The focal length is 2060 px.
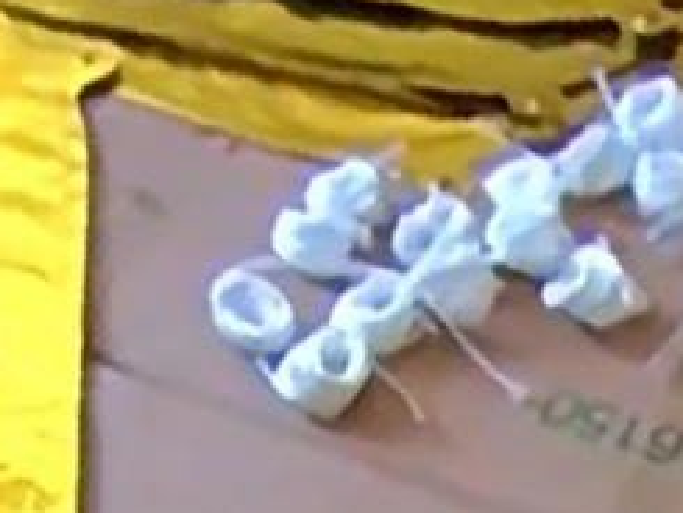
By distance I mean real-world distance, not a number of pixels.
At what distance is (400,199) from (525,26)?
0.307 ft

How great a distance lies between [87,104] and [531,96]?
0.13 meters

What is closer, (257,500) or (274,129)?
(257,500)

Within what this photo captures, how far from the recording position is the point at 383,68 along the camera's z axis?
593mm

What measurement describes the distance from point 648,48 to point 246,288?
5.96 inches

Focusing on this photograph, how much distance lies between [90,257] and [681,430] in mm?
159

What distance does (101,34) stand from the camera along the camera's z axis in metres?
0.61

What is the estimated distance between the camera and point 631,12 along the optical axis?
59.7 cm

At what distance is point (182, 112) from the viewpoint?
0.58 metres

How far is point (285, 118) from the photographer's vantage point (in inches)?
22.74

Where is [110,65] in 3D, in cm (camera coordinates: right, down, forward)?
(-6.8, -5.6, 60.4)

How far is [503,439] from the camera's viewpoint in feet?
1.58

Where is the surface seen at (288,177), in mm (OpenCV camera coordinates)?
(-14, -21, 547)

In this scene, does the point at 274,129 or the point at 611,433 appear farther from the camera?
the point at 274,129

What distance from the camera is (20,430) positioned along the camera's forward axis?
1.590ft

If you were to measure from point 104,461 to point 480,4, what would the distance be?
203 mm

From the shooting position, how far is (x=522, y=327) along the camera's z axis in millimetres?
502

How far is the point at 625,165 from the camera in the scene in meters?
0.54

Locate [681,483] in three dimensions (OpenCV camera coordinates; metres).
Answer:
(0.077, 0.051, 0.466)

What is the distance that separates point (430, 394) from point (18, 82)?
7.00 inches
